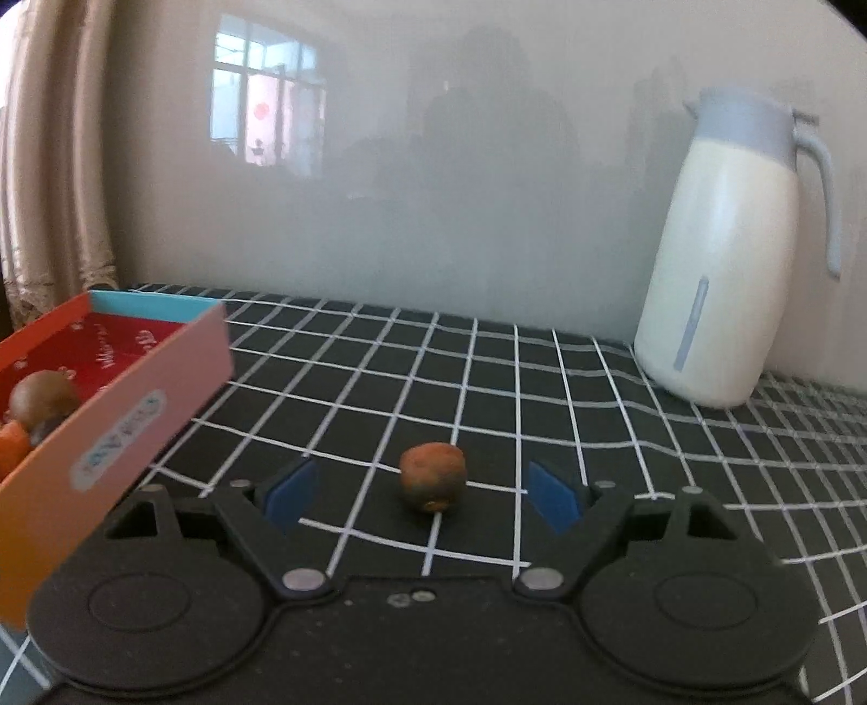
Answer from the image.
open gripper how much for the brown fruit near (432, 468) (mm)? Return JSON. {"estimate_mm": 30}
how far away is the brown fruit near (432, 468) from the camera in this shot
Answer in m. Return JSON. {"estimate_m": 0.171}
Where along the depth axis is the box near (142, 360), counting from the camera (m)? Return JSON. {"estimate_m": 0.168}
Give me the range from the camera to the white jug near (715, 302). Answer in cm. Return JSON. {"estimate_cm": 23.7}
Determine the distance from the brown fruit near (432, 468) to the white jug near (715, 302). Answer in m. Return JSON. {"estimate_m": 0.237}
